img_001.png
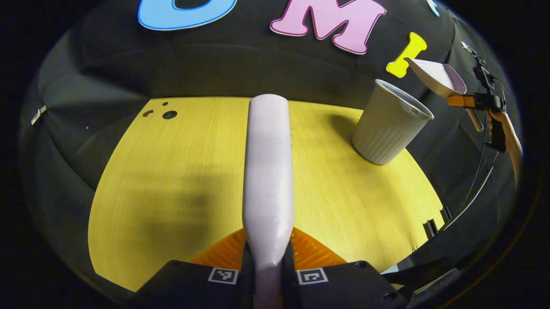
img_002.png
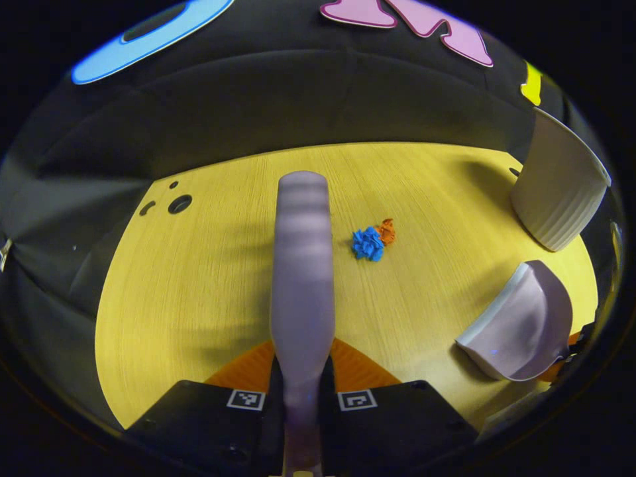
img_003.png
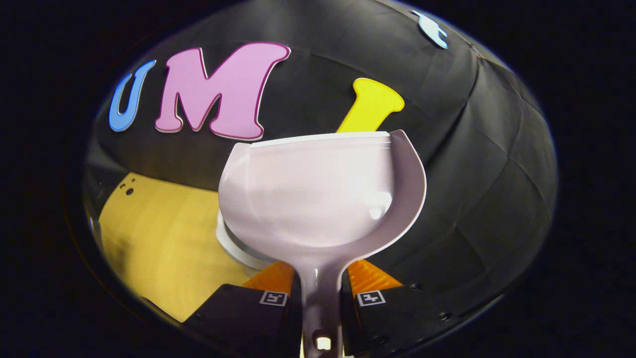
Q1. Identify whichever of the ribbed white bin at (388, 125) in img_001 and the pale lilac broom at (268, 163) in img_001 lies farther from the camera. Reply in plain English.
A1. The ribbed white bin is deeper.

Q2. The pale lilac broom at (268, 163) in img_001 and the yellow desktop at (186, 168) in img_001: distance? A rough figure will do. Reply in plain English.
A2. Looks like 304 mm.

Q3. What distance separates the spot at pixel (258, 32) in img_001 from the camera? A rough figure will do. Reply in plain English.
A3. Roughly 372 mm.

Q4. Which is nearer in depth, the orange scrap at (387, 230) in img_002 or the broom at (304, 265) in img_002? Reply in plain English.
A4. the broom

